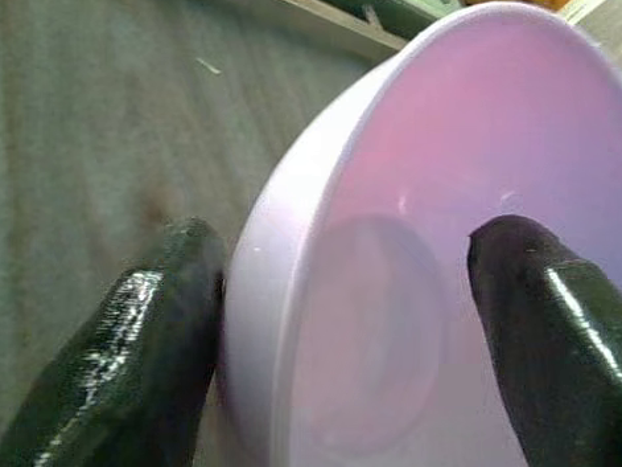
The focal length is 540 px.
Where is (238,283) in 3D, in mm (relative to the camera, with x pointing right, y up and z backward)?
(-11, -8, -85)

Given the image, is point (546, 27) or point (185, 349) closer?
point (185, 349)

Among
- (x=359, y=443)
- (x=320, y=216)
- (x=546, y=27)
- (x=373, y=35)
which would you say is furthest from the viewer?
(x=373, y=35)

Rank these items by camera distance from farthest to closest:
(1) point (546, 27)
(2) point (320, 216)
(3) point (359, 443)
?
(3) point (359, 443) → (1) point (546, 27) → (2) point (320, 216)

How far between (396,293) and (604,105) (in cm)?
7.7

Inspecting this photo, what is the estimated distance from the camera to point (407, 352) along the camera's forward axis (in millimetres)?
159

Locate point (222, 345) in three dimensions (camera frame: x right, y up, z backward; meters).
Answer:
(-0.014, -0.017, -0.084)

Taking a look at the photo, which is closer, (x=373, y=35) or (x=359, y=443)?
(x=359, y=443)

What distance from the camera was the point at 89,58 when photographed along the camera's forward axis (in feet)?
0.49

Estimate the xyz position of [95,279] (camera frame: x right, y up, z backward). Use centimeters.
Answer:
(-5.0, -1.1, -12.4)

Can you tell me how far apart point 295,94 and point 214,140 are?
1.89 inches

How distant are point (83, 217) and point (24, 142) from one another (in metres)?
0.02

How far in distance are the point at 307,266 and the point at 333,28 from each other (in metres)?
0.18

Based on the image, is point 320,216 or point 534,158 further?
point 534,158

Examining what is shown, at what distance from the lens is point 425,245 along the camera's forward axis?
0.17 m

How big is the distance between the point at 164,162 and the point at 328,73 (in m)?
0.10

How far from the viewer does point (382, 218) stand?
16.1 centimetres

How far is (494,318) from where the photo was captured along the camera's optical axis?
8.9 centimetres

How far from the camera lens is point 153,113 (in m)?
0.16

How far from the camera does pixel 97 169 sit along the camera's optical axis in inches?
5.38

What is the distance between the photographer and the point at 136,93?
15.5 centimetres

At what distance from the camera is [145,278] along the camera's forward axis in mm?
75
